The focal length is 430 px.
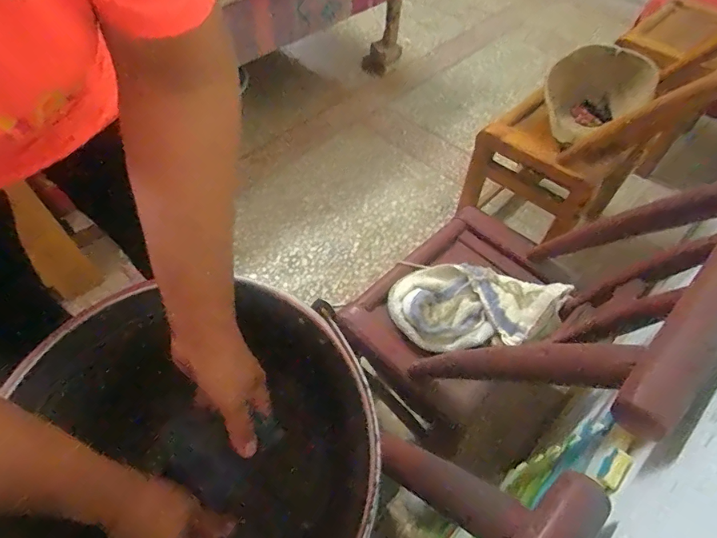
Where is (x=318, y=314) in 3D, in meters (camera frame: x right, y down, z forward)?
(-0.040, 0.044, 0.418)

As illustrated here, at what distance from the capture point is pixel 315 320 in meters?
0.42

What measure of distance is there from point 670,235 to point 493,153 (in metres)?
0.45

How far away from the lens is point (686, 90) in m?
0.70

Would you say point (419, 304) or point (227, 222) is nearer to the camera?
point (227, 222)

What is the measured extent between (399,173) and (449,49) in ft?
2.14

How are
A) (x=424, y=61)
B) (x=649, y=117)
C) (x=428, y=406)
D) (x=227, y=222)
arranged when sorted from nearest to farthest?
(x=227, y=222)
(x=428, y=406)
(x=649, y=117)
(x=424, y=61)

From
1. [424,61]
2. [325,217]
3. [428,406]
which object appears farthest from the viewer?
[424,61]

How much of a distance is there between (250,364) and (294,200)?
2.913 feet

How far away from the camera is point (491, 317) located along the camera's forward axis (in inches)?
27.73

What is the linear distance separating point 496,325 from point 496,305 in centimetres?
3.1

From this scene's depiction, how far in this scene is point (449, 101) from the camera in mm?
1486

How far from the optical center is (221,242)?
0.35m

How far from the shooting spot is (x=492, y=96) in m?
1.42

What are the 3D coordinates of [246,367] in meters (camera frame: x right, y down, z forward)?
(-0.103, 0.089, 0.385)

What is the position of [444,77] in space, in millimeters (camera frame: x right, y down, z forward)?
(304, -691, 1528)

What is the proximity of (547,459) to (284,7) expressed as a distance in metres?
1.22

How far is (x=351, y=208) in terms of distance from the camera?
125.5cm

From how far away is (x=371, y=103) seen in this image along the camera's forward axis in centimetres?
155.6

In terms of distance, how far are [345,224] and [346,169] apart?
0.22 metres

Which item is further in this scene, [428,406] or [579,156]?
[579,156]

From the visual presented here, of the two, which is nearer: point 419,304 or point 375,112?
point 419,304

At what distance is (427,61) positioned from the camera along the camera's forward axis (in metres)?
1.58
